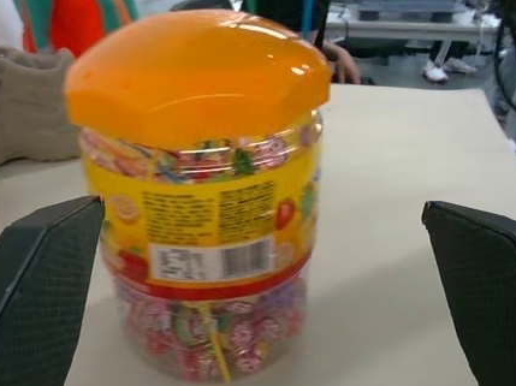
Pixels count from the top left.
From end to end, how long is the jar in mm? No need to be exact. Don't use digits. Answer: two hundred fourteen millimetres
Give your best guess for how wide the jar is. Use mm. No need to be exact. Don't use digits. Answer: one hundred twenty-four millimetres
